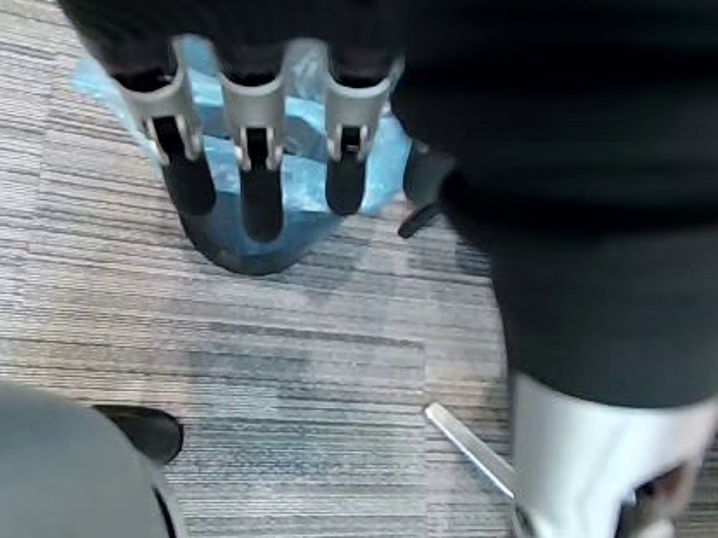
far object the point at (x=213, y=403) vs the point at (x=590, y=526) ... point at (x=213, y=403)
estimated 3D distance, the point at (x=99, y=528) to the point at (x=229, y=298) (mm) ... 452
spatial distance the point at (x=291, y=488) to the point at (x=576, y=435) (mm) ... 550
farther of the point at (x=576, y=435) and the point at (x=229, y=298) ... point at (x=229, y=298)
distance from camera to the point at (x=717, y=462) (mm) ... 770
closer to camera (the point at (x=99, y=528) vs the point at (x=291, y=488)) ... point at (x=99, y=528)
